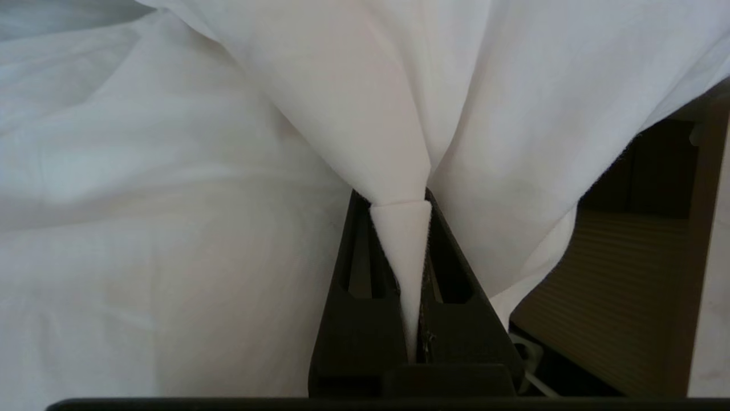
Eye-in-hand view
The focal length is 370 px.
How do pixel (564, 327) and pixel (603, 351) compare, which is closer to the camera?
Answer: pixel (603, 351)
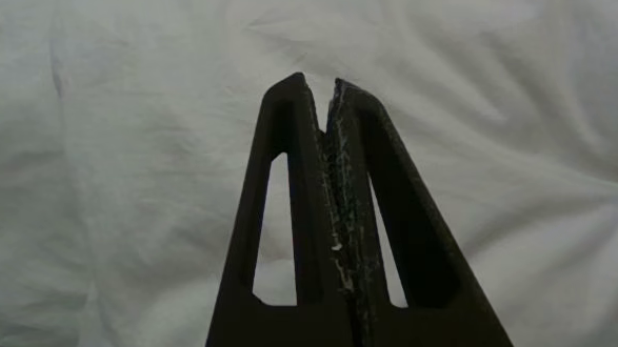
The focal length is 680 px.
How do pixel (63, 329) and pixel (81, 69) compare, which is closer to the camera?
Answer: pixel (81, 69)
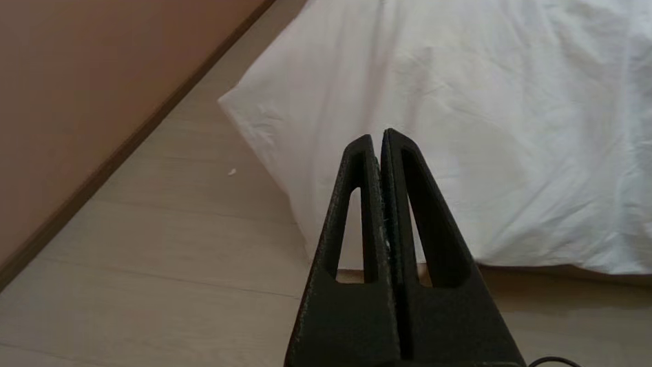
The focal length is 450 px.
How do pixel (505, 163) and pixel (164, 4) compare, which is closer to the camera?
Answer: pixel (505, 163)
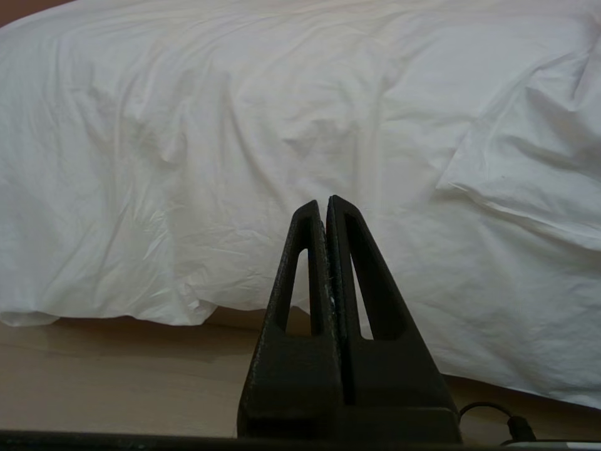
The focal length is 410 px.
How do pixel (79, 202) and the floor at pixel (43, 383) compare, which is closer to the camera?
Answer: pixel (79, 202)
